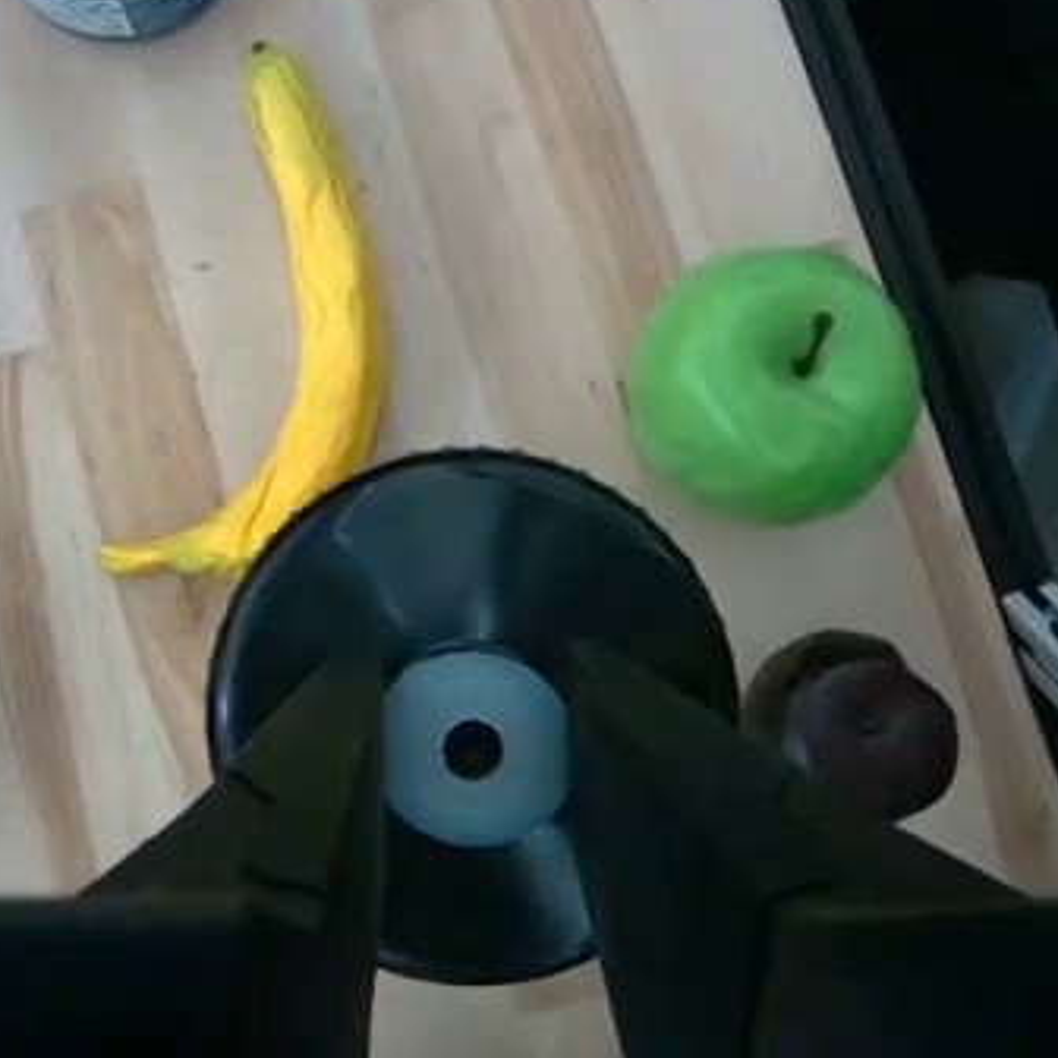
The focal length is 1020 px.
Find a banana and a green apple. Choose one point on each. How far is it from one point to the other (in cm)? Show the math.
Banana: at (319, 341), depth: about 30.6 cm
Green apple: at (779, 376), depth: about 26.8 cm
Offset in the image plane: about 12.4 cm
Depth offset = 30.6 - 26.8 = 3.8 cm
Straight-line distance = sqrt(offset in the image plane^2 + depth offset^2) = sqrt(12.4^2 + 3.8^2) = 13.0 cm
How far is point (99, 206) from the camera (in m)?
0.346
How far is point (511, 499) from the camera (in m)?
0.120
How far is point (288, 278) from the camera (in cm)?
34.2
